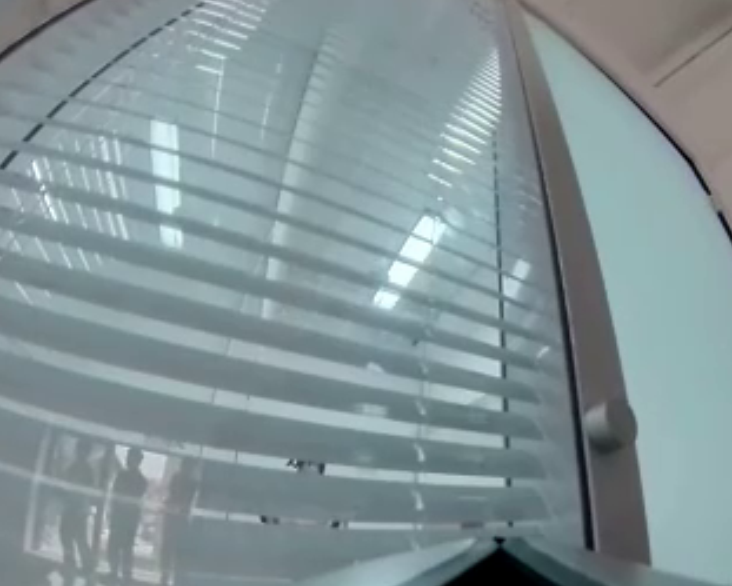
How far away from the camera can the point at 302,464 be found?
14.7 centimetres

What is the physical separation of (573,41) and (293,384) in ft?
4.096

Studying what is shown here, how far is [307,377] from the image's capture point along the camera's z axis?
16.5cm

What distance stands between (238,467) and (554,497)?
0.152 meters

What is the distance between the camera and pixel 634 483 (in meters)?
0.140

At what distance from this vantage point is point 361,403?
0.524ft

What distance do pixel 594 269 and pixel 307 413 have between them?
22.5cm

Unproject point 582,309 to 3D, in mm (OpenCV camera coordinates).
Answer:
(141, 7, 206)

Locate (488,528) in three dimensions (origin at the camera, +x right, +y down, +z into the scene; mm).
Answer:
(49, 107, 132)

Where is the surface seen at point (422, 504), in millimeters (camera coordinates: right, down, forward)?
(20, 92, 138)

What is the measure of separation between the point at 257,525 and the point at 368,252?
14.3cm

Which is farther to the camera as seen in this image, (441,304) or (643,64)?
(643,64)

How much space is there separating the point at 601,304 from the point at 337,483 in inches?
8.17

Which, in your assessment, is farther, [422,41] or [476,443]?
[422,41]

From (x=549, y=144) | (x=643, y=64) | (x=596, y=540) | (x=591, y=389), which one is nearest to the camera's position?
(x=596, y=540)

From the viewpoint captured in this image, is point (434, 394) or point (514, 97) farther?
point (514, 97)

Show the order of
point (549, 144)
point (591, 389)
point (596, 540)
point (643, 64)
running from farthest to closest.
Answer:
point (643, 64), point (549, 144), point (591, 389), point (596, 540)

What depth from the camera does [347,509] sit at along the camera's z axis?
137 millimetres

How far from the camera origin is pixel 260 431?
5.76 inches

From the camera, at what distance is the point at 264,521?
0.137 m

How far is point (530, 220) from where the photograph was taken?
0.845 ft

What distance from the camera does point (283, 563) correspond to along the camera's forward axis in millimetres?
126
